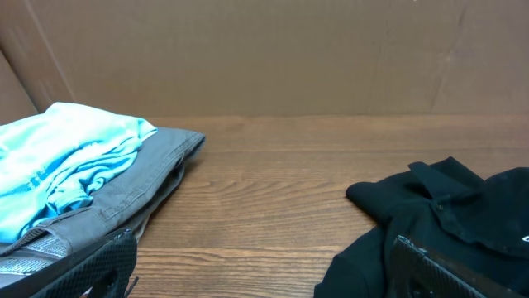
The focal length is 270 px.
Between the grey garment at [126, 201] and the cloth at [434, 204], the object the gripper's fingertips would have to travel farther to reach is the cloth.
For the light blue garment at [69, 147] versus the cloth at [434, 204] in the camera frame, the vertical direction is up.
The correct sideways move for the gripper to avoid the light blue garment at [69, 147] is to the right.
